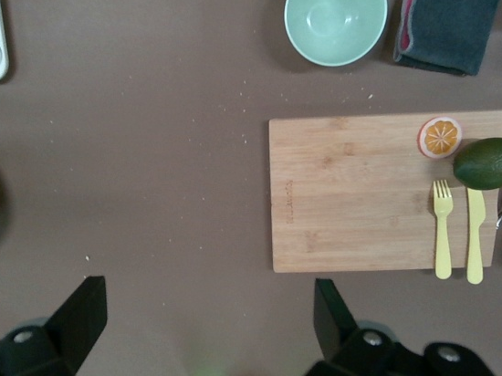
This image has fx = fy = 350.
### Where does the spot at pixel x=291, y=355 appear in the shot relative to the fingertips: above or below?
Below

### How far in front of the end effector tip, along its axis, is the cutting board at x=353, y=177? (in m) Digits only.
0.338

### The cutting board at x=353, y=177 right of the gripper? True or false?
True

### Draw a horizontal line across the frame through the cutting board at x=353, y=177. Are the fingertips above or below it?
Below

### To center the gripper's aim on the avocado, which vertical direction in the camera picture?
up

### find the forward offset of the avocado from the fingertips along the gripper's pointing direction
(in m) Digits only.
0.268

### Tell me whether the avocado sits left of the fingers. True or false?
False

